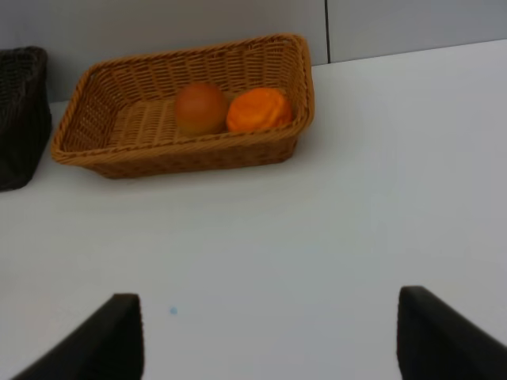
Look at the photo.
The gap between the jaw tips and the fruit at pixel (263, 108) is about 41.4 centimetres.
